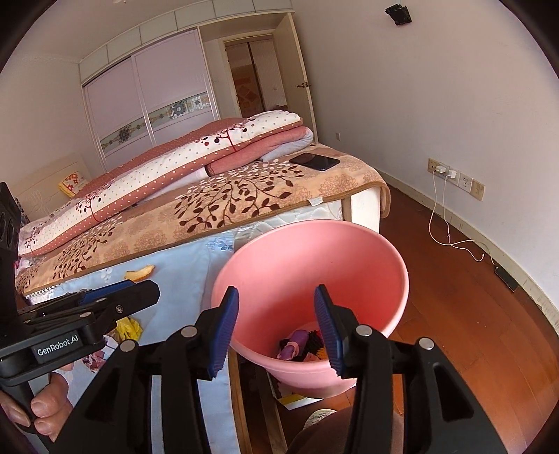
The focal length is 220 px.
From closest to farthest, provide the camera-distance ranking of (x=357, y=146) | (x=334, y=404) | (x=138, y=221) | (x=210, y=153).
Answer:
1. (x=334, y=404)
2. (x=138, y=221)
3. (x=210, y=153)
4. (x=357, y=146)

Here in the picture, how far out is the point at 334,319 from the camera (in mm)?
87

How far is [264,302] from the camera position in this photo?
34.0 cm

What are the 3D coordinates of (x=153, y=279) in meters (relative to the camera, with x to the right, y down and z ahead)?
(-0.221, 0.076, 0.335)

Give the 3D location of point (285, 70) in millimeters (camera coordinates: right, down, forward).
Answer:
(116, -2419, 2431)

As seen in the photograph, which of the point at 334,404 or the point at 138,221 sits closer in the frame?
the point at 334,404

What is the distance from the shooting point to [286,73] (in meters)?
2.450

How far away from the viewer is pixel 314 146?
0.738 metres

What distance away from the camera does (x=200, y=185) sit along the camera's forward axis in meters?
0.635

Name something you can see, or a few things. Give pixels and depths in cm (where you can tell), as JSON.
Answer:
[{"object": "trailing charger cable", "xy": [448, 234]}, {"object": "wooden floor", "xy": [454, 314], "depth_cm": 56.0}, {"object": "pink plastic bin", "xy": [280, 258], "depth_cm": 33.6}]

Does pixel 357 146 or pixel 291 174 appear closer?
pixel 291 174

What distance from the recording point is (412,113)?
0.976 metres

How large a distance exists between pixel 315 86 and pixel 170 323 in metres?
2.656

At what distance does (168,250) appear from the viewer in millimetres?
383

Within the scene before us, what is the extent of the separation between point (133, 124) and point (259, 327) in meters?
2.913

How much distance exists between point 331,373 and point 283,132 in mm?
684

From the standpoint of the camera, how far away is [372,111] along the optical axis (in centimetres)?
136.4

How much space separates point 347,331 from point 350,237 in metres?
0.231
